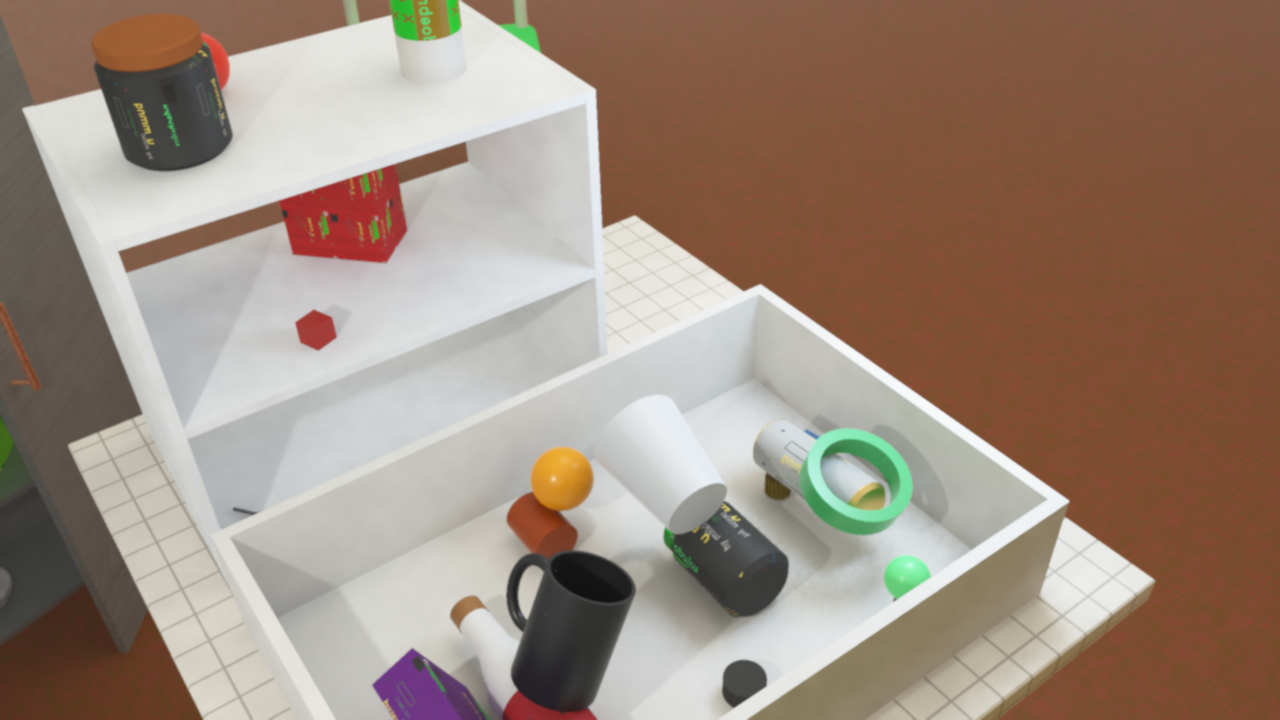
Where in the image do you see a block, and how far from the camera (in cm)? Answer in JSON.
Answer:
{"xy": [316, 329], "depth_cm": 99.6}

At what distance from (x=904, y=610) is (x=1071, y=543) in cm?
29.4

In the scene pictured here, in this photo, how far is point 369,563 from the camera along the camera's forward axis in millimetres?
1051

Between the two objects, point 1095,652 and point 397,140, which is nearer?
point 397,140

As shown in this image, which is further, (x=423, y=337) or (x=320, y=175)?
(x=423, y=337)

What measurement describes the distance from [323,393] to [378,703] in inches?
16.41

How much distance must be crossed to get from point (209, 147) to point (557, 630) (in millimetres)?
465

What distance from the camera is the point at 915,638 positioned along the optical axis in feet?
2.96

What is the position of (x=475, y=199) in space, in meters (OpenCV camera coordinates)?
(-0.177, -0.172, 1.208)

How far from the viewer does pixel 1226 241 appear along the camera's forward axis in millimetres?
2690

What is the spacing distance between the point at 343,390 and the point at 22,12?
3524 mm

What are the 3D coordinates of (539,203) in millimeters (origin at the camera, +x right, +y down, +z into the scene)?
(-103, -160, 1153)

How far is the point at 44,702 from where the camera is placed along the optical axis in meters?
1.75

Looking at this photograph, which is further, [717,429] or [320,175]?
[717,429]

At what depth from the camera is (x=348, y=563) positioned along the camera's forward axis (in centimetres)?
103.4

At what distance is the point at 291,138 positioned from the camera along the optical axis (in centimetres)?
92.8

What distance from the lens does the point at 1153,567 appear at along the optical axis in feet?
6.28

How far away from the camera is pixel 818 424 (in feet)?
3.92
